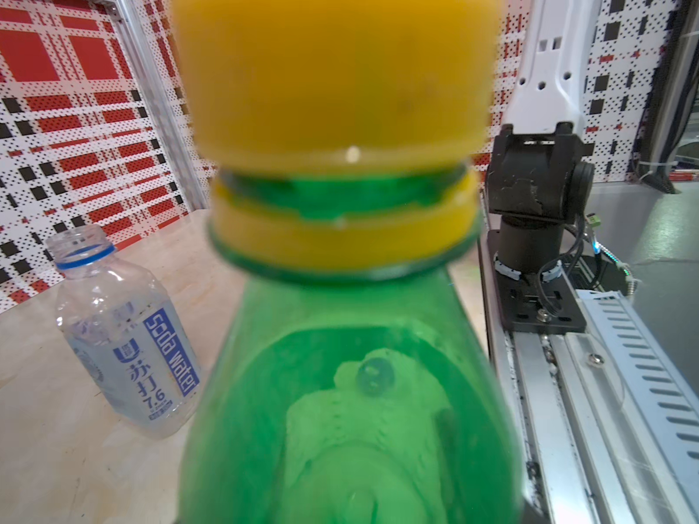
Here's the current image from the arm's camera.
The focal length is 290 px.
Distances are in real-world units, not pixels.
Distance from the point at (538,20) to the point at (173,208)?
33.1 in
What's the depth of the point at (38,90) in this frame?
21.6 in
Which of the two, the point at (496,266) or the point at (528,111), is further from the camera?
the point at (496,266)
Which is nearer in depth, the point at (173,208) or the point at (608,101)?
the point at (608,101)
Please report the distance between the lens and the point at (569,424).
8.4 in
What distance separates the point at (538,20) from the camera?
9.3 in
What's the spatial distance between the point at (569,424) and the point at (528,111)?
9.4 in
